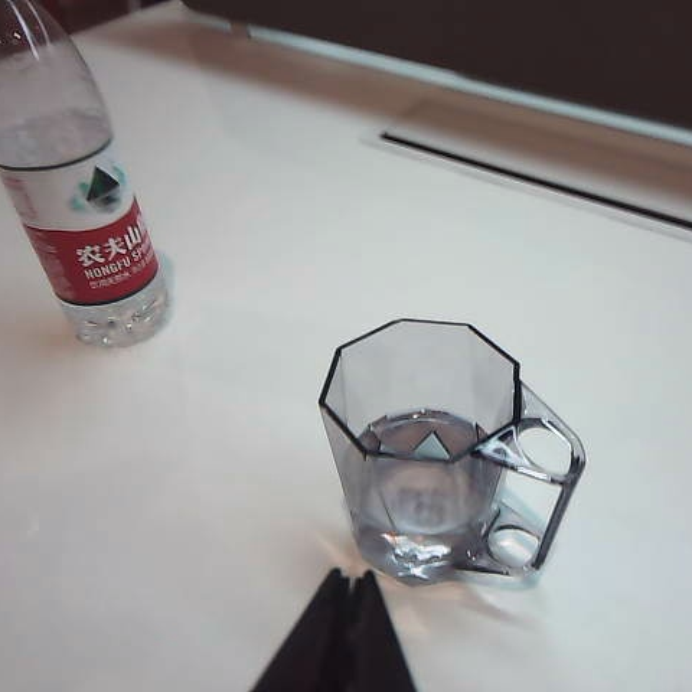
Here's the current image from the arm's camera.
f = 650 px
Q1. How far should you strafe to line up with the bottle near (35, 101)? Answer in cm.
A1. 18.1 cm left.

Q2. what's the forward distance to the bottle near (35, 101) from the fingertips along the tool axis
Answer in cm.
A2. Around 26.7 cm.

